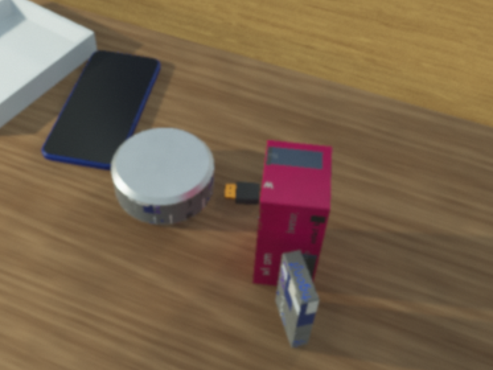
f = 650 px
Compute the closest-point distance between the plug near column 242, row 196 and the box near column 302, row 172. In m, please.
around 0.021m

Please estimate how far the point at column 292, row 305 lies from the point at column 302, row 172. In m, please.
around 0.092m

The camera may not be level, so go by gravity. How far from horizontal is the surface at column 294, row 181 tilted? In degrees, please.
around 0 degrees

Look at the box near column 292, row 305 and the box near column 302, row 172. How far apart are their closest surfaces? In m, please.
around 0.008m

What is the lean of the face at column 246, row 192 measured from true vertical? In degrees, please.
around 88 degrees

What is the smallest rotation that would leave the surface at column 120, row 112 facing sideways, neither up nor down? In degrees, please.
around 90 degrees

